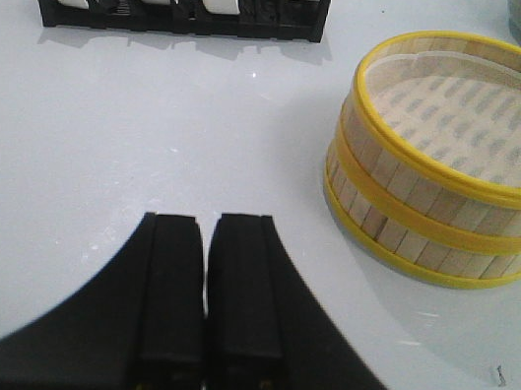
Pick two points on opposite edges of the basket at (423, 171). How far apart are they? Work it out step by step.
True size ~ 24.2 cm
Opposite edges: (423, 32), (423, 279)
Size in the image = 279 - 32 = 247 px
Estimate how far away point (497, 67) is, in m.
0.493
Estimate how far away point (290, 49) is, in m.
0.686
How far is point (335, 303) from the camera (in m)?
0.415
